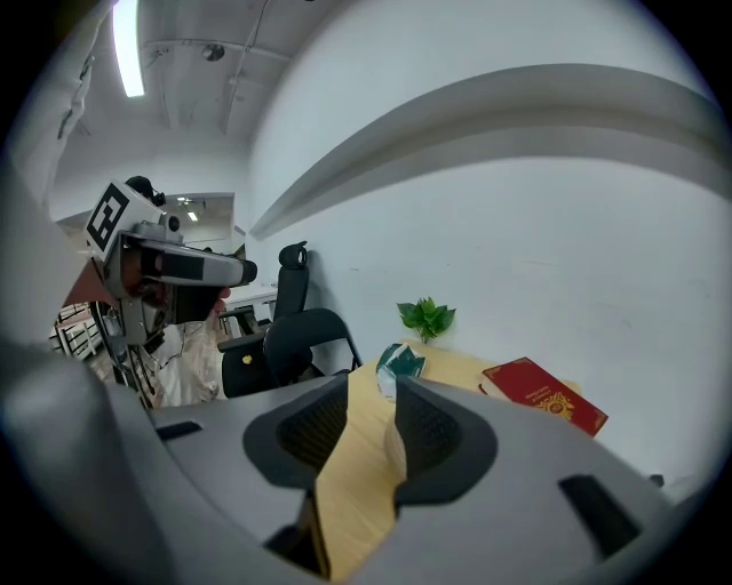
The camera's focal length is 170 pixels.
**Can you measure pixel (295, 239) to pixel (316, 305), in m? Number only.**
0.575

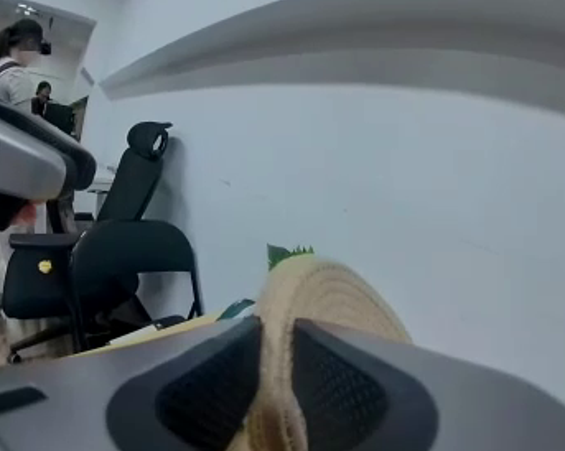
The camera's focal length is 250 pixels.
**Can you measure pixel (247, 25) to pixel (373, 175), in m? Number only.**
0.589

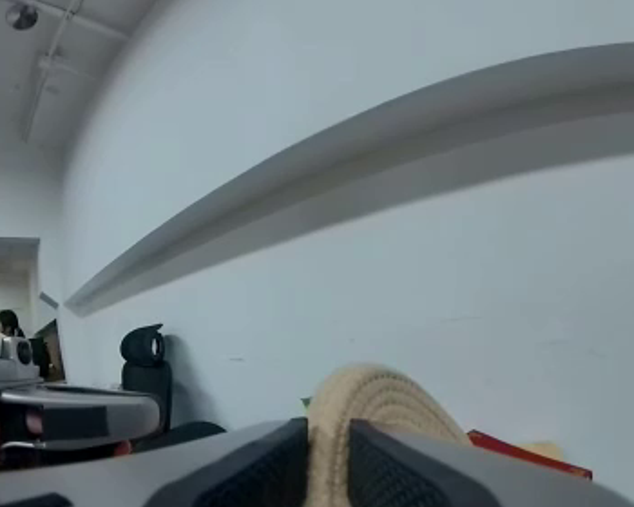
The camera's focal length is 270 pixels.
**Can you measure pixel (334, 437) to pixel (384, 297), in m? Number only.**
0.557

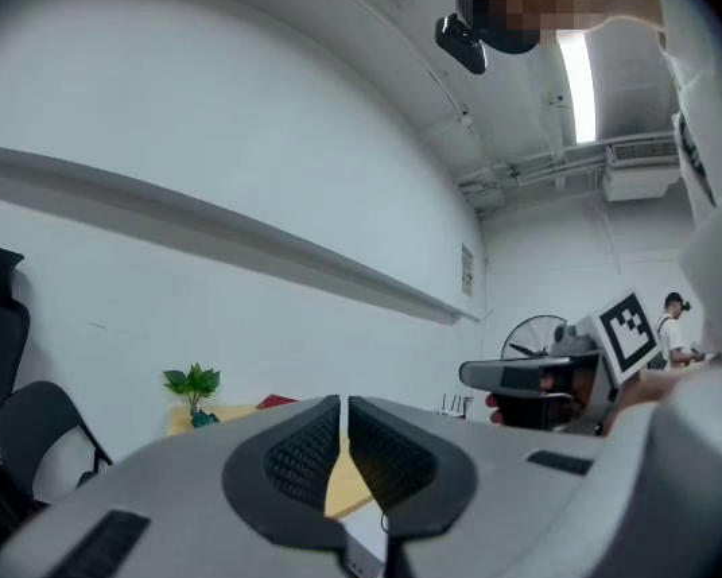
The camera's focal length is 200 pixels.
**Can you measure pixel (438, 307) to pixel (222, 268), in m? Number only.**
1.893

